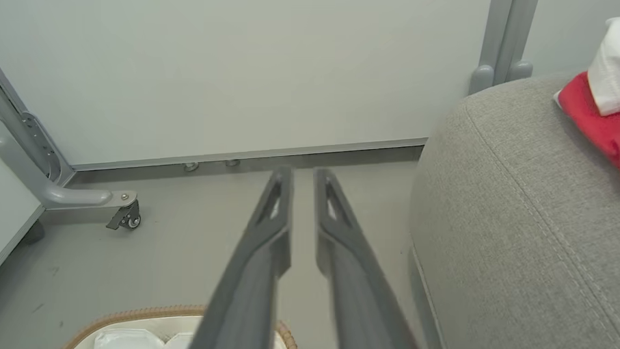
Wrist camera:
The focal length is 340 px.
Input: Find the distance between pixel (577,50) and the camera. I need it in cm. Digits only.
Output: 60.4
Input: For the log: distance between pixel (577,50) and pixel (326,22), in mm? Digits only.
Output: 459
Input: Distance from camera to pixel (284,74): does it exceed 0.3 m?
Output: yes
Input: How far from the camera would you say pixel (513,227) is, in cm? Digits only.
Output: 26.8
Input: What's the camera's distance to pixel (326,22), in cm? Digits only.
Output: 57.0
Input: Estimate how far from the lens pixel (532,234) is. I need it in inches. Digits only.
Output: 10.0
